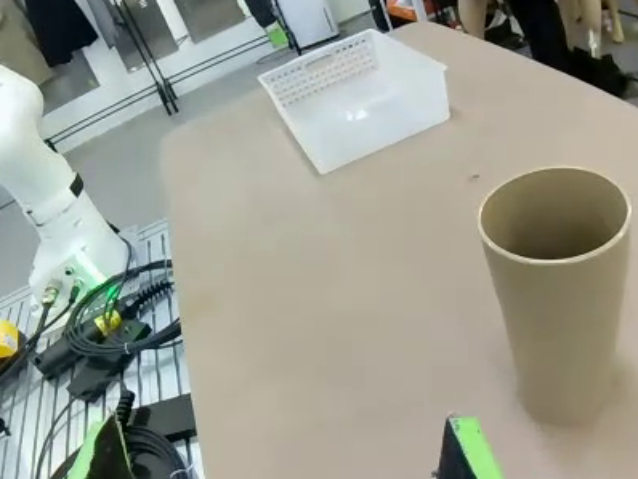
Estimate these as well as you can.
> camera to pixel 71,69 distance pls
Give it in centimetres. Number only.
384.6
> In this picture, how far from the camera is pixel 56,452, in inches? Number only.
27.5
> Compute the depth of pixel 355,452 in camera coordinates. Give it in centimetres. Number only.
40.7
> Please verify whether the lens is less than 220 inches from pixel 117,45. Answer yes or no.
Yes.
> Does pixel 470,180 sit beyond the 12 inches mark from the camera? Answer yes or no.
Yes.
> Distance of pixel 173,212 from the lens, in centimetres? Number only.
81.1
